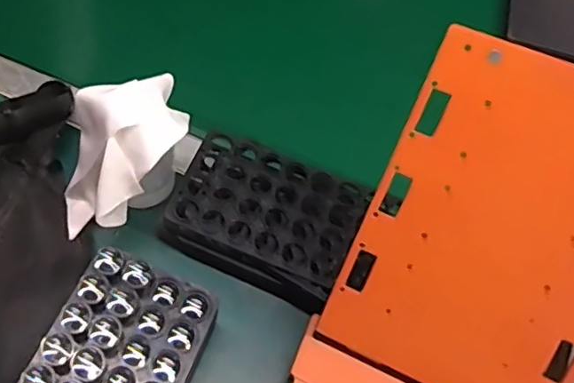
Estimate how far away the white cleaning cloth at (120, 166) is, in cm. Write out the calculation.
Endpoints: (123, 83), (122, 225)
Physical size ≈ 11.8 cm
Size in pixels = √((123 − 122)² + (225 − 83)²) = 142 px
Focal length ≈ 590 px
Distance from the camera = focal length × physical size / size in pixels = 590 × 11.8 / 142 = 49.0 cm
